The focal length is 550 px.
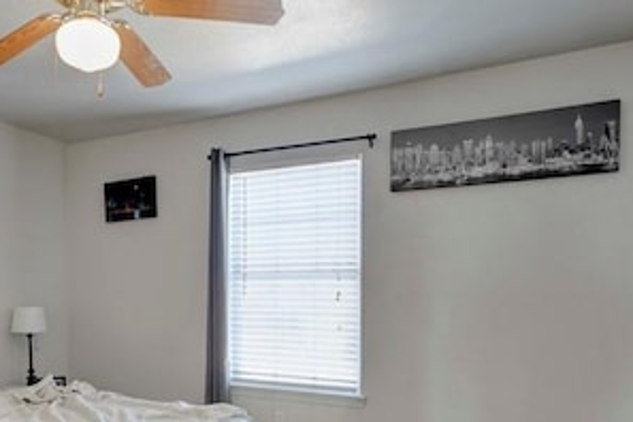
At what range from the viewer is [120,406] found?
259 centimetres

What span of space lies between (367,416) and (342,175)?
1.60 metres

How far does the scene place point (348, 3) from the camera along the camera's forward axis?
2.76 meters

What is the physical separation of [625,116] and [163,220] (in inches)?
114

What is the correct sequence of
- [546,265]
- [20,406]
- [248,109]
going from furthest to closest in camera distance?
[248,109] → [546,265] → [20,406]

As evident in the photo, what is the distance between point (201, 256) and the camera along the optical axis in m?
4.10

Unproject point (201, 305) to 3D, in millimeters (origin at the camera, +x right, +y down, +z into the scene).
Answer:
(-889, 725, 4068)

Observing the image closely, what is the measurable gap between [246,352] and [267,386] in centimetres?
30

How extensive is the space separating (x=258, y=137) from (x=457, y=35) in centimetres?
144

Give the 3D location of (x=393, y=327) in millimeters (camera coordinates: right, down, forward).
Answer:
(448, 759, 3649)

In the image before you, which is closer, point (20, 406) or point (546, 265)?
point (20, 406)

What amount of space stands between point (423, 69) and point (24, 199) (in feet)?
9.84

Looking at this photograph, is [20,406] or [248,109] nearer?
[20,406]

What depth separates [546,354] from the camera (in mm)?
3411

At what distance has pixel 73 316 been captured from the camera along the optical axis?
172 inches

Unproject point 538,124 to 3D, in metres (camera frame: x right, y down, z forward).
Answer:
(1.15, -0.43, 3.58)

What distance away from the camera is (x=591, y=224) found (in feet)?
11.3

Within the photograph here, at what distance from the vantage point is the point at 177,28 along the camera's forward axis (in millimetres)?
2814

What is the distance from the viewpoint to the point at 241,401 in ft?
12.7

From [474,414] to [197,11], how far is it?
2.76 meters

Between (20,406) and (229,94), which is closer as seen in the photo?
(20,406)

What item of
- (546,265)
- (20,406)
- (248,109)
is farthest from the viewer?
(248,109)

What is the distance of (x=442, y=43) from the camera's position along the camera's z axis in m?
3.31
